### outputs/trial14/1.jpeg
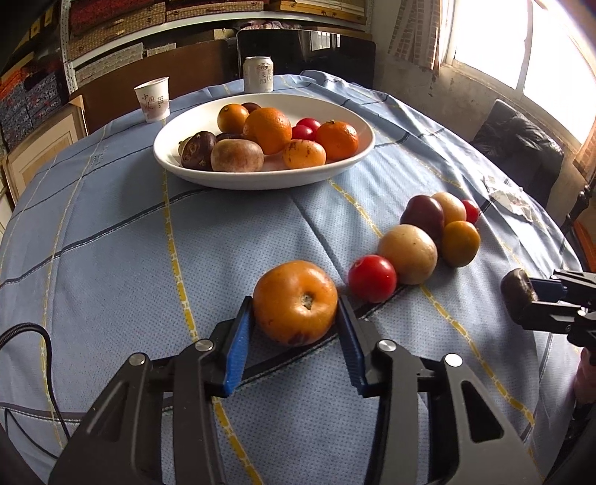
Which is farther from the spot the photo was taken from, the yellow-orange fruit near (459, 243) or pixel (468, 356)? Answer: the yellow-orange fruit near (459, 243)
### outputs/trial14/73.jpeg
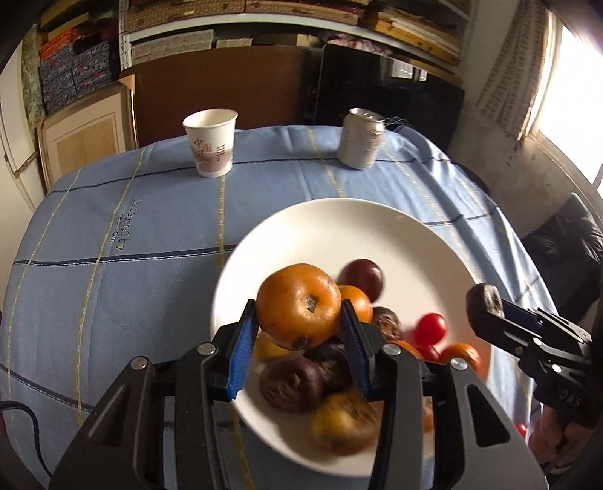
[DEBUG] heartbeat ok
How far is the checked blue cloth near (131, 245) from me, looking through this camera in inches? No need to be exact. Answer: around 8 inches
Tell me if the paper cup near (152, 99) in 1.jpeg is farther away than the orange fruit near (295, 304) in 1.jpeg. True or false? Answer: true
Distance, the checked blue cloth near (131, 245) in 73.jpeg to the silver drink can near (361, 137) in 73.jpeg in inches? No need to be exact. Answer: around 13 inches
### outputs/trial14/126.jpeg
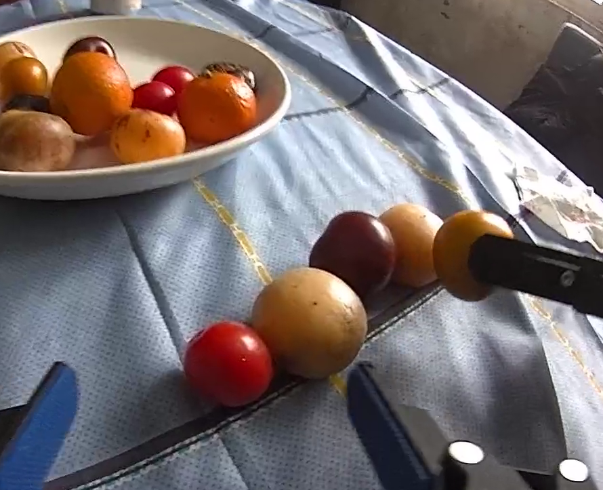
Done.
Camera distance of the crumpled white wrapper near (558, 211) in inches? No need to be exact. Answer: around 12 inches
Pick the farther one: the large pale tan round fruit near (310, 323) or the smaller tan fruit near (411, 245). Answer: the smaller tan fruit
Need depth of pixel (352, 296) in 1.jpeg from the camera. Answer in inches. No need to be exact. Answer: around 6 inches
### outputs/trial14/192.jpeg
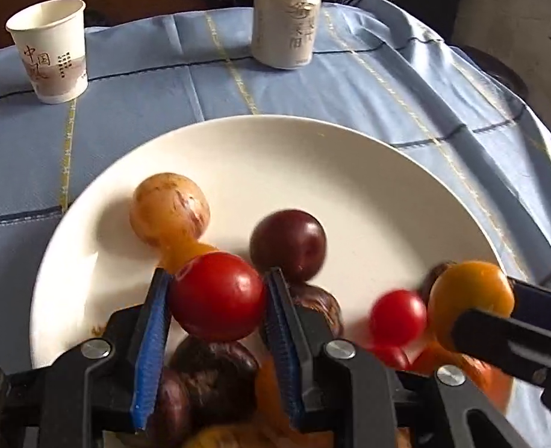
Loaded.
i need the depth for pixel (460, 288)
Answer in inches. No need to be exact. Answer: around 6 inches
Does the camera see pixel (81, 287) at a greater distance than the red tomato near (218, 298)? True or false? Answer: true
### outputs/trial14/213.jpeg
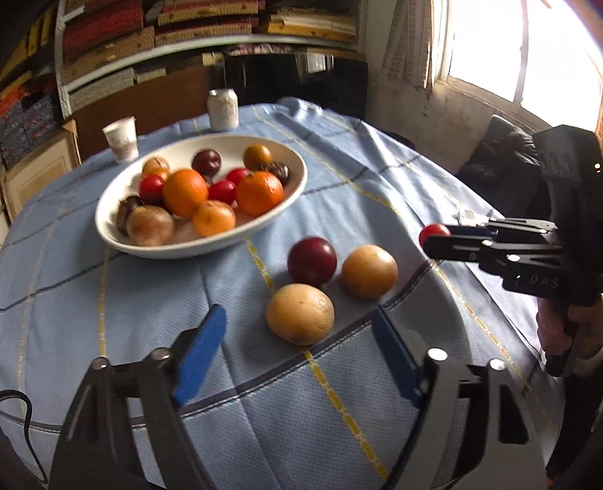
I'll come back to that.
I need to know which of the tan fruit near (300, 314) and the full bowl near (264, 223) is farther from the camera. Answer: the full bowl
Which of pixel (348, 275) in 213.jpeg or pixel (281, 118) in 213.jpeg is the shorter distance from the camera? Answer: pixel (348, 275) in 213.jpeg
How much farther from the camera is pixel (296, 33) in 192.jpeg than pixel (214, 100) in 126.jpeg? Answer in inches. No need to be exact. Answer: 4 inches
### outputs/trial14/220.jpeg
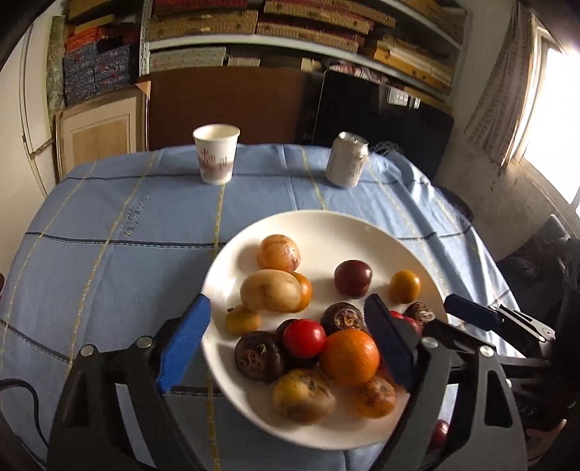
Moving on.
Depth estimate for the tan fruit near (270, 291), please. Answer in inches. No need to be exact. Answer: around 7 inches
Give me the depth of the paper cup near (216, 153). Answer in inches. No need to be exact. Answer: around 12 inches
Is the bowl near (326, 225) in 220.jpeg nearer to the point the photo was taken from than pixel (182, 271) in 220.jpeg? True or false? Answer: false
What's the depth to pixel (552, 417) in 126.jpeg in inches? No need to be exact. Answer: around 7 inches
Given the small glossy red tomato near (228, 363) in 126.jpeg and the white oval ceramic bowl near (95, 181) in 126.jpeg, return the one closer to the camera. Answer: the small glossy red tomato
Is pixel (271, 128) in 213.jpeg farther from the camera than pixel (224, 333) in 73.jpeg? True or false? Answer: true
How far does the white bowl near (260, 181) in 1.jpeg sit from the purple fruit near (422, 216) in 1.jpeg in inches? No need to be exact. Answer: around 5 inches
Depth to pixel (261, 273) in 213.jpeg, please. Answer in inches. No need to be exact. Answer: around 8 inches
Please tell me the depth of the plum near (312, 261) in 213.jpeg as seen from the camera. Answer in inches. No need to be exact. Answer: around 7 inches
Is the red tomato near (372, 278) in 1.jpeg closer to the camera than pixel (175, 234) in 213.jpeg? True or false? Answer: true
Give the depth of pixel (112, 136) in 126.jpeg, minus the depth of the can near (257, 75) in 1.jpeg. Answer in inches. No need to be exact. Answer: -8 inches
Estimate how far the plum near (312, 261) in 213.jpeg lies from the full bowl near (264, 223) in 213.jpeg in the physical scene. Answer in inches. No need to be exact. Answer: around 2 inches
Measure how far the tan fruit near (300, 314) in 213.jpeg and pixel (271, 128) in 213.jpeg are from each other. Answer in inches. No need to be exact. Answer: around 17 inches
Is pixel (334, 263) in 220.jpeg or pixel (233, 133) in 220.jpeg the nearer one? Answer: pixel (334, 263) in 220.jpeg
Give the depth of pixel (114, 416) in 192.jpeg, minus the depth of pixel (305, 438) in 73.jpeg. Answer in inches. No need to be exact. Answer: -2 inches
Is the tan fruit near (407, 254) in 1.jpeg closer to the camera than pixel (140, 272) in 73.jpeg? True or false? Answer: true
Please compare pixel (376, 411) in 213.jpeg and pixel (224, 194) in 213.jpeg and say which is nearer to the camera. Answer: pixel (376, 411) in 213.jpeg
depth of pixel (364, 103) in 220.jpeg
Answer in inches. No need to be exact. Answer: around 37 inches
